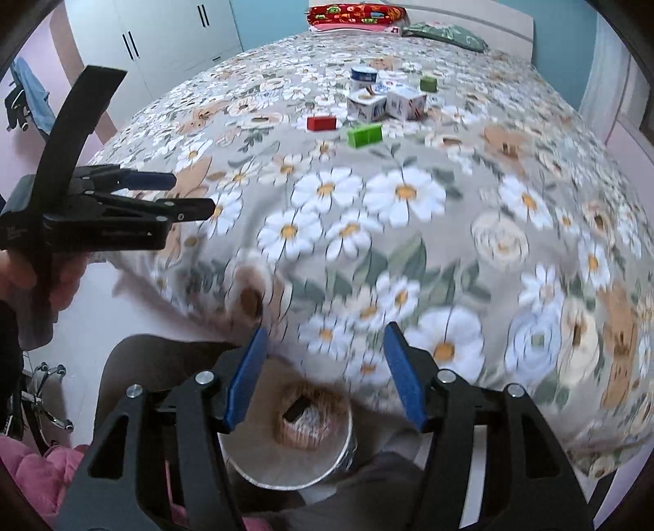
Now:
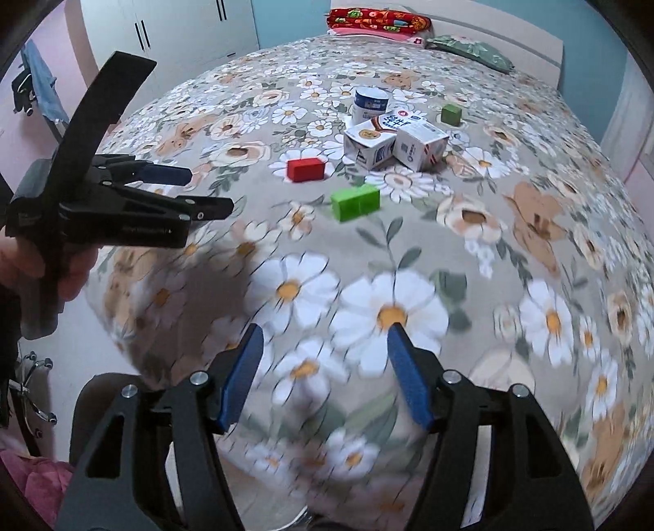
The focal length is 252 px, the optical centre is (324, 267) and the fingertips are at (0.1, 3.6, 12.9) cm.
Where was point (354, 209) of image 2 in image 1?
[364, 140]
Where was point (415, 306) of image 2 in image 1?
[421, 184]
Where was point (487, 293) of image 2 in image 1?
[471, 182]
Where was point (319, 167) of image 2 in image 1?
[332, 120]
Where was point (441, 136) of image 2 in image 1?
[421, 94]
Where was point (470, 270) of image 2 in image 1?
[456, 169]
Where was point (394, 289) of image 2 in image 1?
[403, 177]
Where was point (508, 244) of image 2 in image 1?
[481, 156]
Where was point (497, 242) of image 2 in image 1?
[472, 155]
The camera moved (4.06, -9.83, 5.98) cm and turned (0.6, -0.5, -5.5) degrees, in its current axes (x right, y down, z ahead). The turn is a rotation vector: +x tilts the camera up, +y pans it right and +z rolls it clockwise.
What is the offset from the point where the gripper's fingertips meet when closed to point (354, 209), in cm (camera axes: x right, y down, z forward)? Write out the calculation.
In image 1: (364, 140)
Lens distortion: too large to triangulate
Estimated depth ≈ 22.2 cm
Right of the camera = (x - centre x) × depth / focal length = (354 - 324) × 22.2 / 252 = 2.6 cm
Down from the camera = (y - centre y) × depth / focal length = (209 - 267) × 22.2 / 252 = -5.1 cm
From the fingertips = (right, down, depth) - fingertips = (2.6, -5.1, 22.2) - (0.1, 3.6, 12.9) = (2.5, -8.7, 9.3) cm
Between the fingers? no
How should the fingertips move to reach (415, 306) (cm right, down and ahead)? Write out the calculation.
In image 1: (421, 184)
Lens distortion: too large to triangulate
Estimated depth ≈ 17.0 cm
Right of the camera ≈ 6.6 cm
Down from the camera ≈ 2.8 cm
From the fingertips = (right, down, depth) - fingertips = (6.6, 2.8, 17.0) - (0.1, 3.6, 12.9) = (6.5, -0.8, 4.1) cm
Between the fingers? no
